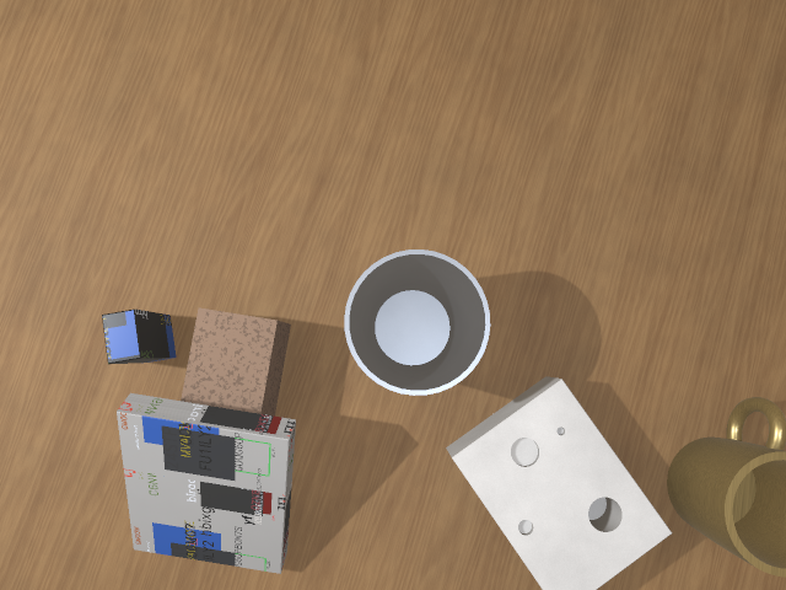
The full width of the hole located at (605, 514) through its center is 2 cm.
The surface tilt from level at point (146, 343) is 90°.
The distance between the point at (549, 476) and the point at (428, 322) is 14 cm.
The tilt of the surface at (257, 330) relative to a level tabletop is 0°.
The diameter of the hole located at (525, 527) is 1 cm.
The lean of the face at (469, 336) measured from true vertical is 9°.
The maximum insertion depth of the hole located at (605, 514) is 3 cm.
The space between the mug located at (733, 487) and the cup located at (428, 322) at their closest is 17 cm.
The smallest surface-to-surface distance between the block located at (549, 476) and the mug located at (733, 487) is 2 cm.
